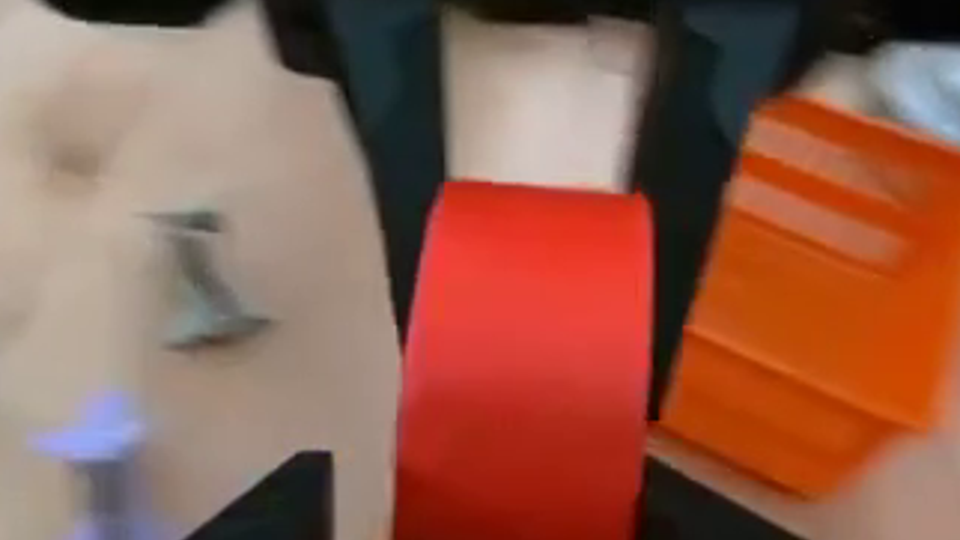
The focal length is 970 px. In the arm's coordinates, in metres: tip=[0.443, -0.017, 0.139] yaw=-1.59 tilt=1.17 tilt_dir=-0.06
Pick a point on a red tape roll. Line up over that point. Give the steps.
Red tape roll: at (526, 353)
Spot straight below the gripper: (486, 499)
Error right in the image: about 0.001 m
Error up in the image: about 0.000 m
Image right, in the arm's axes = (cos(yaw), sin(yaw)) = (cos(-1.59), sin(-1.59)) = (-0.019, -1.000)
Image up, in the arm's axes = (-sin(yaw), cos(yaw)) = (1.000, -0.019)
Move = error right * image right + error up * image up = 0.001 * (-0.019, -1.000) + 0.000 * (1.000, -0.019) = (0.000, -0.001) m
Goal = tip + move = (0.443, -0.017) + (0.000, -0.001) = (0.443, -0.018) m
Length of the move = sqrt(0.000^2 + (-0.001)^2) = 0.001 m
Lined up before the move (within 0.02 m)? 0.001 < 0.02, so yes
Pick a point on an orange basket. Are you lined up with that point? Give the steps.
Orange basket: at (830, 311)
Spot straight below the gripper: (486, 499)
Error right in the image: about 0.168 m
Error up in the image: about 0.204 m
Image right, in the arm's axes = (cos(yaw), sin(yaw)) = (cos(-1.59), sin(-1.59)) = (-0.019, -1.000)
Image up, in the arm's axes = (-sin(yaw), cos(yaw)) = (1.000, -0.019)
Move = error right * image right + error up * image up = 0.168 * (-0.019, -1.000) + 0.204 * (1.000, -0.019) = (0.201, -0.172) m
Goal = tip + move = (0.443, -0.017) + (0.201, -0.172) = (0.644, -0.189) m
Length of the move = sqrt(0.201^2 + (-0.172)^2) = 0.265 m
Lined up (within 0.02 m)? 0.265 >= 0.02, so no
